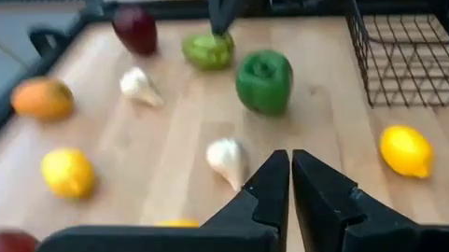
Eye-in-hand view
Q1. Is the yellow lemon at (406,149) found on the right side of the jaws from the camera's view?
A1. Yes.

Q2. Please say if the garlic at (137,86) is on the left or right of the tool.
A2. Left.

Q3. Teleop check — nudging the hand 0.1 m forward, would it still be short of the yellow lemon at (406,149)?
A3. Yes.

Q4. if the hand moves 0.6 m straight ahead, does it still fall short of the pepper at (265,75)
A4. No.

Q5. If the hand keeps moving straight where it points, how far until the fingertips are level with the garlic at (137,86)? Round it.
A5. 0.34 m.

